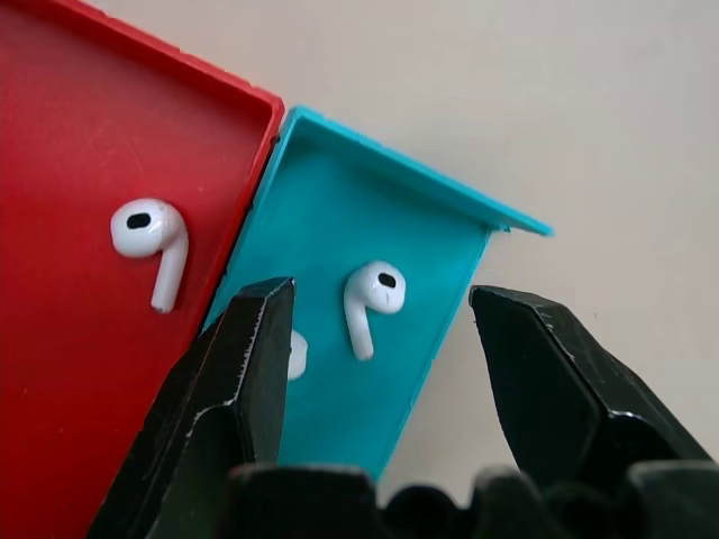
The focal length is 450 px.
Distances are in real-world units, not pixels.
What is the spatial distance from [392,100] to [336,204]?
34mm

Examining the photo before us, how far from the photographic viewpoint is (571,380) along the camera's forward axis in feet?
0.217

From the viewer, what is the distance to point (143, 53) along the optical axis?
4.24 inches

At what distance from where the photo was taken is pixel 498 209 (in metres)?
0.109

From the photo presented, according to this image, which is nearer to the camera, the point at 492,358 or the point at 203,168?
the point at 492,358

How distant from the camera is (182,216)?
12.5cm

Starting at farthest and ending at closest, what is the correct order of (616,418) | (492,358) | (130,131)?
(130,131), (492,358), (616,418)

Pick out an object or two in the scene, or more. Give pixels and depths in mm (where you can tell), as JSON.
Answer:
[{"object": "blue tray", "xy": [416, 372], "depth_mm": 139}, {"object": "adjoining red tray", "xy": [67, 181]}]

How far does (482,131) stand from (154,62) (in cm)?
9.2

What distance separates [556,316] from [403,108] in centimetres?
7.8

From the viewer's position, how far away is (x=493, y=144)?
13.4 cm

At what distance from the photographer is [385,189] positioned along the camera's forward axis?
0.425 ft

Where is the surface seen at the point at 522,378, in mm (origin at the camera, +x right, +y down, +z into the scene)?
(30, 20, 79)

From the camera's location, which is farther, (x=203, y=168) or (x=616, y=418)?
(x=203, y=168)

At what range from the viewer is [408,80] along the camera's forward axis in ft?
0.418

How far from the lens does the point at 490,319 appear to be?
3.90 inches

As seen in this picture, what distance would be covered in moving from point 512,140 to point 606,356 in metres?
0.085

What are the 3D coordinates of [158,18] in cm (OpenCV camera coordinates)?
(-5.0, -6.4, 11.3)
